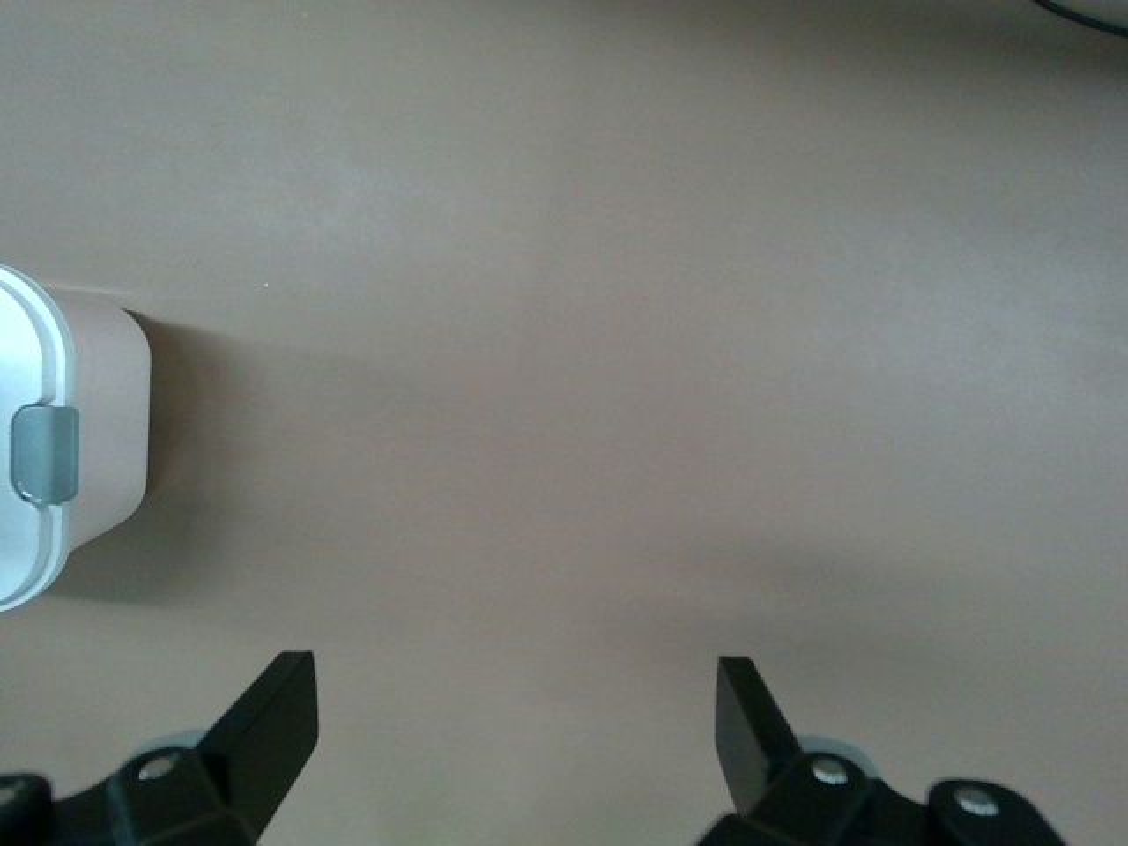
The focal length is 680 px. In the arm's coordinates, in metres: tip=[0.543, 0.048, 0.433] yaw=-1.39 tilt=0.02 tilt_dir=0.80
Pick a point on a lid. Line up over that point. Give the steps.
Lid: pixel (37, 348)
Going straight down, the gripper lands at: (557, 444)
Gap right in the image ≈ -0.329 m
Gap up in the image ≈ 0.085 m
Image right, in the arm's axes = (cos(yaw), sin(yaw)) = (cos(-1.39), sin(-1.39)) = (0.180, -0.984)
Image up, in the arm's axes = (-sin(yaw), cos(yaw)) = (0.984, 0.180)
Move = gap right × image right + gap up × image up = -0.329 × (0.180, -0.984) + 0.085 × (0.984, 0.180) = (0.024, 0.339) m
New position = tip + move = (0.543, 0.048) + (0.024, 0.339) = (0.567, 0.387) m
Distance to move = √(0.024² + 0.339²) = 0.340 m
Lined up before moving (within 0.02 m)? 0.340 ≥ 0.02, so no
